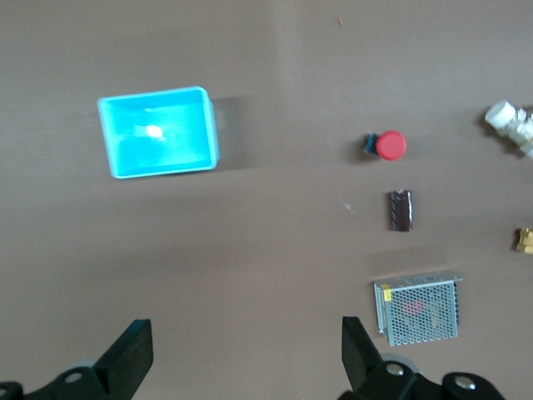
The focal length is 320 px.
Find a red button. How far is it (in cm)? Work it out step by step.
Pixel: (391, 146)
Opposite edges: (376, 145), (405, 145)
Apparent size = 405 − 376 = 29 px
True size ≈ 3.9 cm
Depth = focal length × true size ÷ apparent size = 320 × 3.9 ÷ 29 = 43.0 cm
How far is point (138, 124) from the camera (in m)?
0.505
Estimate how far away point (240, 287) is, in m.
0.548
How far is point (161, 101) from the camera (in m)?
0.466
